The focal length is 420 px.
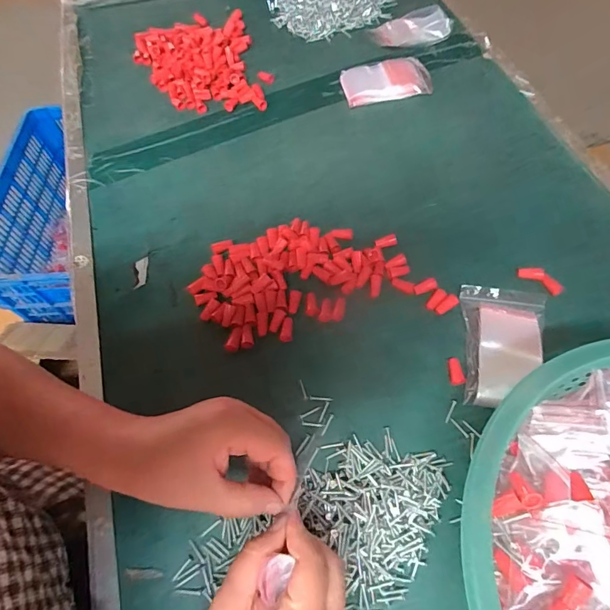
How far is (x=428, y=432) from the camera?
13.80 inches

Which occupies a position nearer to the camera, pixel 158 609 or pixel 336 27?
pixel 158 609

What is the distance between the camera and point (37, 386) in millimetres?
301

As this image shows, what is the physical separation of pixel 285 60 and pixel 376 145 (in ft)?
0.705

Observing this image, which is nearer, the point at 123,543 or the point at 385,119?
the point at 123,543

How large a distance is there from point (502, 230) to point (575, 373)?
22.8 cm

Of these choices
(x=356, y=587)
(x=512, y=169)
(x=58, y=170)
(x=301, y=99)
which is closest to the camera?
(x=356, y=587)

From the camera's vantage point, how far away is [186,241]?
460mm

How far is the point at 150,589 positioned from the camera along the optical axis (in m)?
0.308

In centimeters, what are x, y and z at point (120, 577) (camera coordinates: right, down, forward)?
(-13.7, 20.1, 31.2)

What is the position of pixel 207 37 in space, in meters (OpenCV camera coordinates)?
(-0.145, -0.398, 0.626)

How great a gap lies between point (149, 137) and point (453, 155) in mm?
384

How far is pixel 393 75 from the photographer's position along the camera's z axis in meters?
0.554

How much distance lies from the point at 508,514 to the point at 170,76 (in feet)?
2.111

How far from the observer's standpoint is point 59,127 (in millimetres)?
1334

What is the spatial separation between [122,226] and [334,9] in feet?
1.535

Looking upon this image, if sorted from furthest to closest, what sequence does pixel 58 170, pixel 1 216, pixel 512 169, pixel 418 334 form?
1. pixel 58 170
2. pixel 1 216
3. pixel 512 169
4. pixel 418 334

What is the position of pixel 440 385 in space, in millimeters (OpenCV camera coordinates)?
(119, 70, 368)

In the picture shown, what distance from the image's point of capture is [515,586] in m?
0.239

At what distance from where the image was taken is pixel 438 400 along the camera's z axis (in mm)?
363

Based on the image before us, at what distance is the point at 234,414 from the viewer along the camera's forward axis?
0.267 meters

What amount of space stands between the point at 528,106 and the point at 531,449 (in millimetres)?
468
